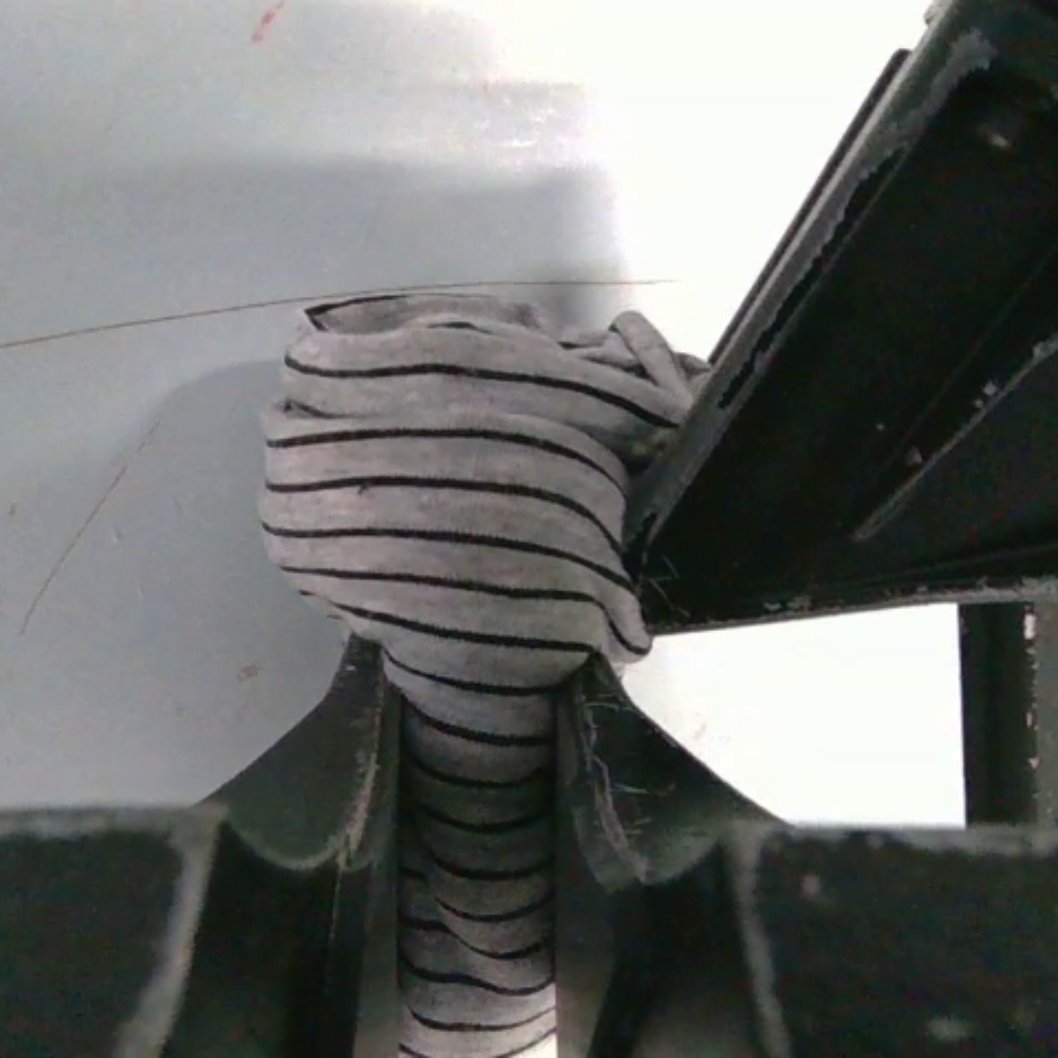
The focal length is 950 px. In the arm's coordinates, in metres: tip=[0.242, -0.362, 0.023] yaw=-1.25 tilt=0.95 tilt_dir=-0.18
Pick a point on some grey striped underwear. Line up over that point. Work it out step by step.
Grey striped underwear: at (466, 428)
Where the gripper would land: (439, 635)
Gap right in the image ≈ -0.022 m (measured parallel to the ground, though from here the point appears right of the landing spot)
Gap up in the image ≈ 0.034 m
Image right, in the arm's axes = (cos(yaw), sin(yaw)) = (cos(-1.25), sin(-1.25)) = (0.315, -0.949)
Image up, in the arm's axes = (-sin(yaw), cos(yaw)) = (0.949, 0.315)
Move = gap right × image right + gap up × image up = -0.022 × (0.315, -0.949) + 0.034 × (0.949, 0.315) = (0.025, 0.032) m
Target = tip + move = (0.242, -0.362) + (0.025, 0.032) = (0.267, -0.330) m
Length of the move = √(0.025² + 0.032²) = 0.041 m
Already lined up (within 0.02 m)? 0.041 ≥ 0.02, so no
